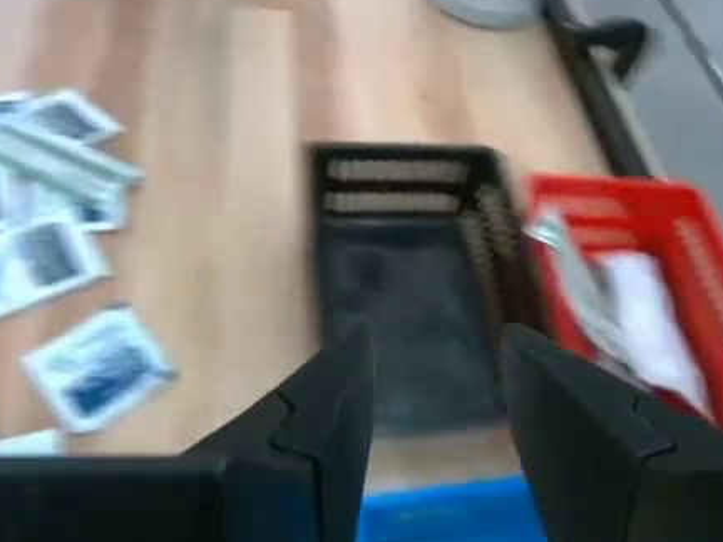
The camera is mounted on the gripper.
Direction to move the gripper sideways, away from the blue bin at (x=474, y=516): left.
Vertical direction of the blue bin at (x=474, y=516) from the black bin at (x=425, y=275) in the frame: down
